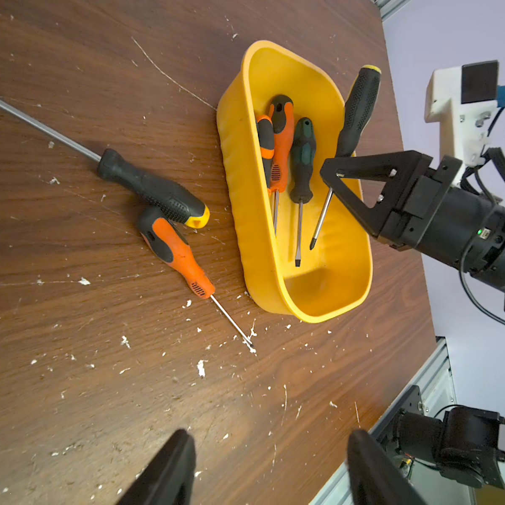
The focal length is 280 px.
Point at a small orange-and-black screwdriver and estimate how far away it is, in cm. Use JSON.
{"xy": [162, 235], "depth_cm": 21.9}
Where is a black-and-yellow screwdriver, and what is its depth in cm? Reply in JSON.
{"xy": [164, 193], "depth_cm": 22.4}
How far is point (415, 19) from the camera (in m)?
0.603
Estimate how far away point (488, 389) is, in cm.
63.9
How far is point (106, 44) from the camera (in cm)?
22.8
